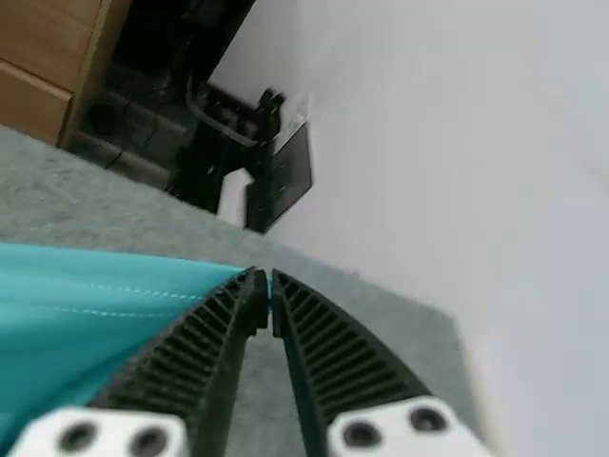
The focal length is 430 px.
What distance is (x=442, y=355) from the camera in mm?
496

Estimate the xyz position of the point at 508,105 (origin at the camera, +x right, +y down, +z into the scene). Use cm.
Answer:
(30.2, -16.9, 62.6)

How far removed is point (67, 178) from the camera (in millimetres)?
361

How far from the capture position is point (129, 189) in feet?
1.277

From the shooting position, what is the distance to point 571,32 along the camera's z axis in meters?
0.575

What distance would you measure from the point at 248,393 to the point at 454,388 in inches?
9.88

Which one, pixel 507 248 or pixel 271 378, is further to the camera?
pixel 507 248

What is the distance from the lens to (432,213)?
2.243ft

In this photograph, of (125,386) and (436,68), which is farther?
(436,68)

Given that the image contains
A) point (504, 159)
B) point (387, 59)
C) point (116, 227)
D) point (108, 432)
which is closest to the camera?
point (108, 432)

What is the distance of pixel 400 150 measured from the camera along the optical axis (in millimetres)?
804

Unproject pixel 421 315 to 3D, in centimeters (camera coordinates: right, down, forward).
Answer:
(14.4, 11.0, 51.4)

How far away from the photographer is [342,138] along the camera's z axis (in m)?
1.005

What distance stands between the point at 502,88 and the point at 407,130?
0.190 metres

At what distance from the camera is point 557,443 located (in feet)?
1.428

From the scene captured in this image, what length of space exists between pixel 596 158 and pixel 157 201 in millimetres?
483

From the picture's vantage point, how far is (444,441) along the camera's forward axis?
0.072m

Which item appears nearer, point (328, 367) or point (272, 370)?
point (328, 367)

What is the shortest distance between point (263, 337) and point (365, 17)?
99.6 centimetres

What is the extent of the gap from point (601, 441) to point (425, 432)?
0.456m

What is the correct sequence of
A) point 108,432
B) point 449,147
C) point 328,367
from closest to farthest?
point 108,432 → point 328,367 → point 449,147

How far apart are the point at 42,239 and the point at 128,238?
63 mm

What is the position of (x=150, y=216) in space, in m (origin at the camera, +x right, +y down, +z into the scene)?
(-0.132, -0.005, 0.386)
